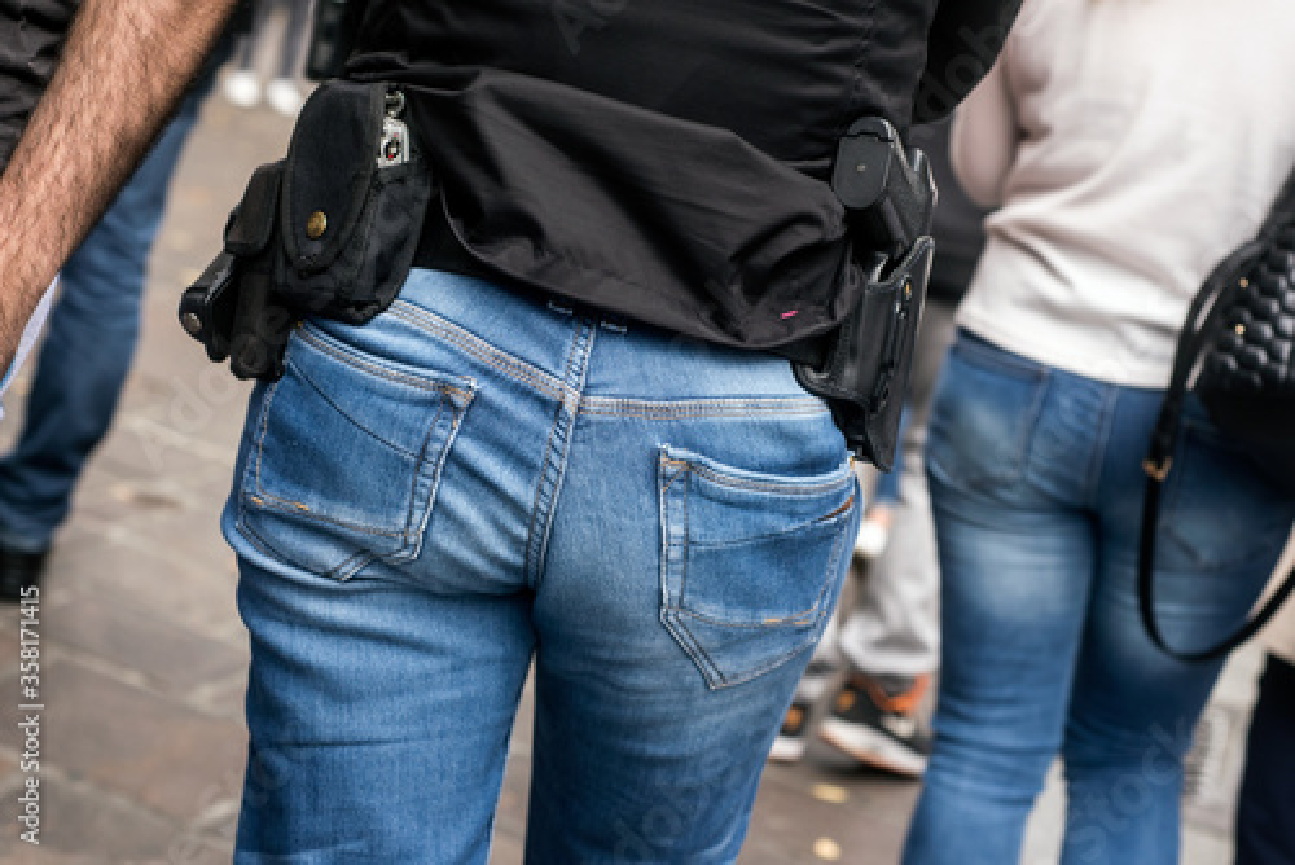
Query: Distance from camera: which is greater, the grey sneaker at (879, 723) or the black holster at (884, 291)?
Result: the grey sneaker
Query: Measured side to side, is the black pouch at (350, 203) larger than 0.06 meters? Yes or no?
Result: yes
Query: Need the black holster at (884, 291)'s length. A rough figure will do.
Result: 0.2 meters
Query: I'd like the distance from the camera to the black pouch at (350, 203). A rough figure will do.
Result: 1.4 meters
